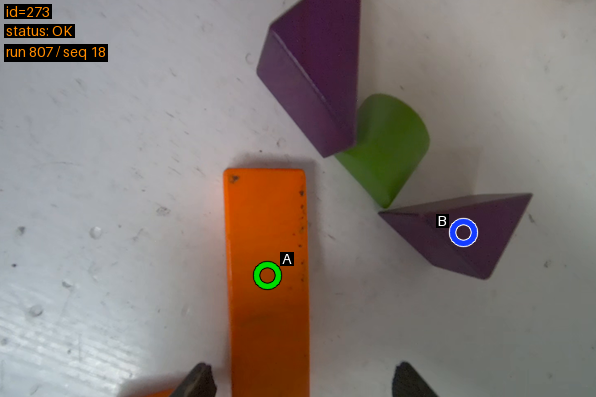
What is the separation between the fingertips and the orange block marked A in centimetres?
3.5 cm
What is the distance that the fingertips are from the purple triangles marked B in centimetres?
7.7 cm
